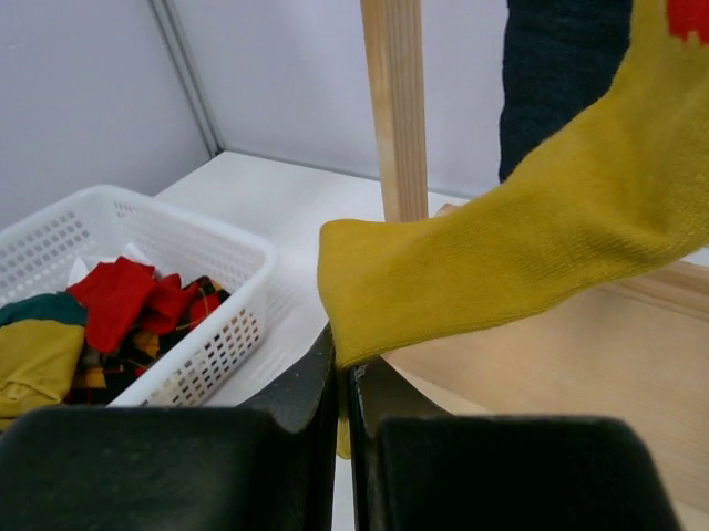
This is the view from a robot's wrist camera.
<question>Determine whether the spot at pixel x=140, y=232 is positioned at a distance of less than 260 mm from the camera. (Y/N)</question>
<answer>N</answer>
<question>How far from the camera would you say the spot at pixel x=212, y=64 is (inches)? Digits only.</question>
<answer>29.7</answer>
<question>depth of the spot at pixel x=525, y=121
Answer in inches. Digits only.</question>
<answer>10.5</answer>
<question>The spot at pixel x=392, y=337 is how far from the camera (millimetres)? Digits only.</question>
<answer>108</answer>
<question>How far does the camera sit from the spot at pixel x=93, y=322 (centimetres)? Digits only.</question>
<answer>41.5</answer>
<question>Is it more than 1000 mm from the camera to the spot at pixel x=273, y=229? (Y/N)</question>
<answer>N</answer>
